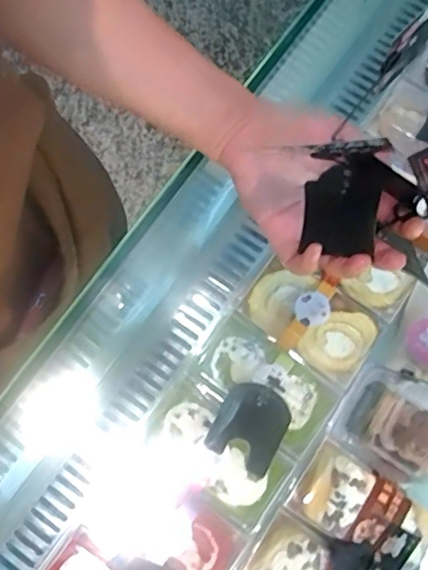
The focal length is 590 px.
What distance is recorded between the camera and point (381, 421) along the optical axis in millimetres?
621

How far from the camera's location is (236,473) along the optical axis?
632 mm

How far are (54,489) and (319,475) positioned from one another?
0.282 metres

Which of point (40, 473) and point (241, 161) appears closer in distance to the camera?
point (241, 161)

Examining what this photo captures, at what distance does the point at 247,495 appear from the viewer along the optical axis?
24.84 inches

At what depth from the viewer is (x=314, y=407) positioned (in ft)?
2.158

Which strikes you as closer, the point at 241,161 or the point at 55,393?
the point at 241,161

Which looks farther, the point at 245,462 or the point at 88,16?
the point at 245,462

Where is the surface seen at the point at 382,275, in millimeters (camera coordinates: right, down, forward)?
(195, -11, 695)

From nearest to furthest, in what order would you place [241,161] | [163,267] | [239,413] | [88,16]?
[88,16], [241,161], [239,413], [163,267]

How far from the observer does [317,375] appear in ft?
2.173

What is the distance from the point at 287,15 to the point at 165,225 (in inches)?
40.97

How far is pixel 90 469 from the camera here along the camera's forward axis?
0.643 meters

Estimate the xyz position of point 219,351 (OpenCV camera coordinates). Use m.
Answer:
(0.006, 0.073, 0.665)

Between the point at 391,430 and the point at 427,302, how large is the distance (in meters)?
0.141

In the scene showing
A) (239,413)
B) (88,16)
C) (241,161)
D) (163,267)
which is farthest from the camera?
(163,267)

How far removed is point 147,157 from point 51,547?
3.284 feet

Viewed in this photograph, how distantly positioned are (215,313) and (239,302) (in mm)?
32

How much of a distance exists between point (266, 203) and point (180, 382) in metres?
0.303

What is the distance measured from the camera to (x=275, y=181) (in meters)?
0.420

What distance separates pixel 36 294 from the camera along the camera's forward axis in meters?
0.416

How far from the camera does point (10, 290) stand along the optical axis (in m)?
0.388

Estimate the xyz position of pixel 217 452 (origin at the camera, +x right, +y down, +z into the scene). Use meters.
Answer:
(0.004, 0.169, 0.609)
